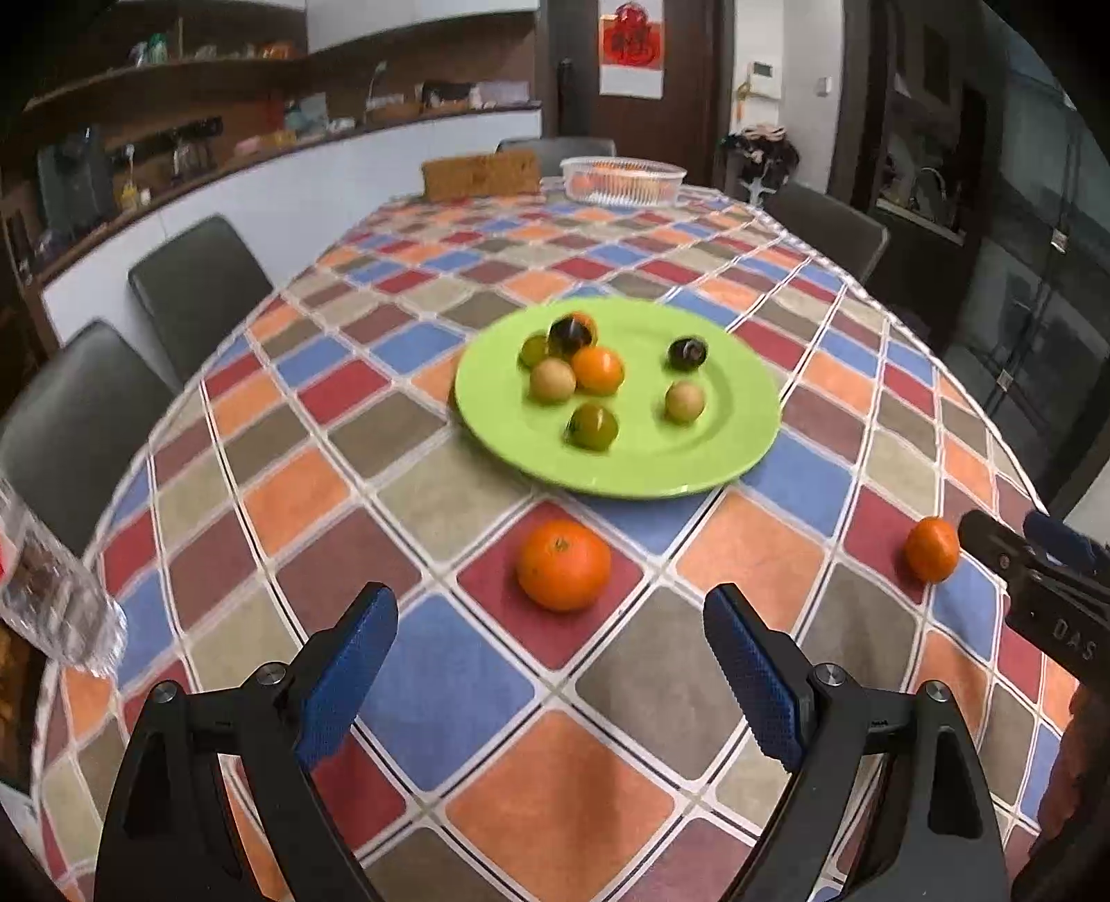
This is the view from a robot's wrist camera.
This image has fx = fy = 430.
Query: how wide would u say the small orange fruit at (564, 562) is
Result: Best guess: 4.0 centimeters.
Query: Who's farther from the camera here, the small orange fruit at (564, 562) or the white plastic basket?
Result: The white plastic basket is further.
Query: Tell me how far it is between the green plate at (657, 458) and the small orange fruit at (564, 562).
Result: Somewhere around 9.3 centimeters.
